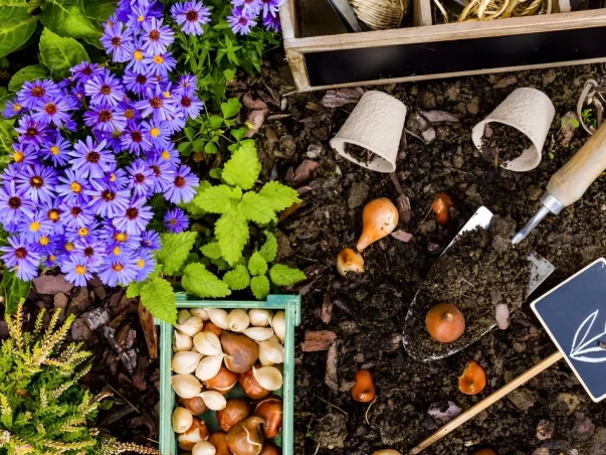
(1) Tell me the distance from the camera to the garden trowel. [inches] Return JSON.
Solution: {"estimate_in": 30.0}
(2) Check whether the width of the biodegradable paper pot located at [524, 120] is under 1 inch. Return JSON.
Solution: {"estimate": false}
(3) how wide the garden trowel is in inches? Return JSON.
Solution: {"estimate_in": 3.0}
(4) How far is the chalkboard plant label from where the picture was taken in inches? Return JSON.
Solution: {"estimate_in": 29.1}
